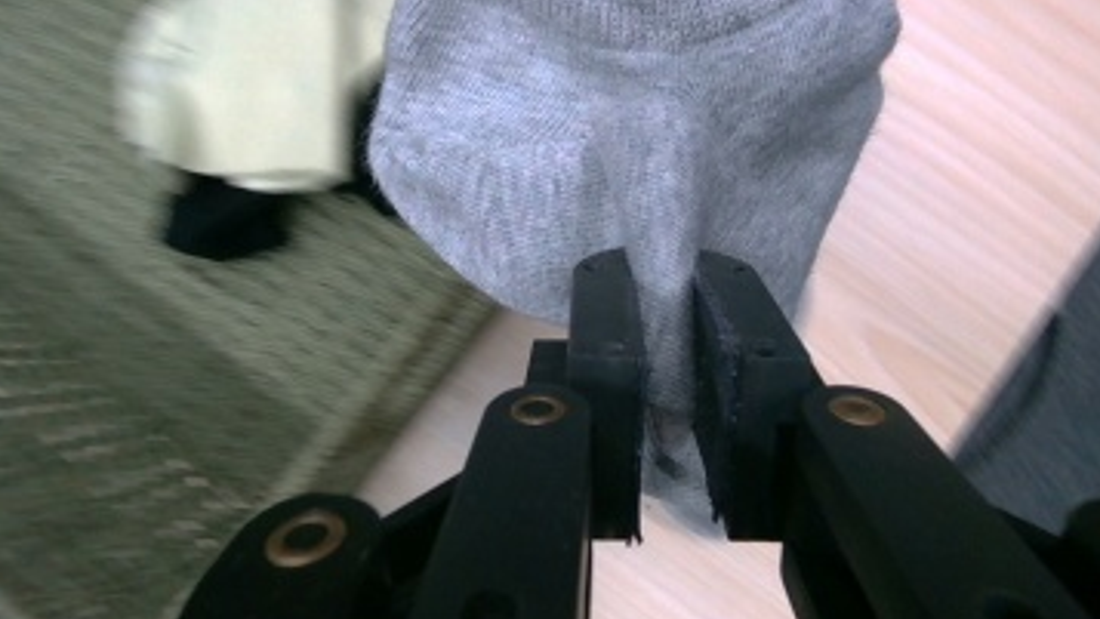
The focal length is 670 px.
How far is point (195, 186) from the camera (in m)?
0.260
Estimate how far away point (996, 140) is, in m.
0.288
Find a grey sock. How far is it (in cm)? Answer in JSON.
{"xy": [642, 93], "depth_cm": 10.0}
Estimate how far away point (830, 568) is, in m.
0.068
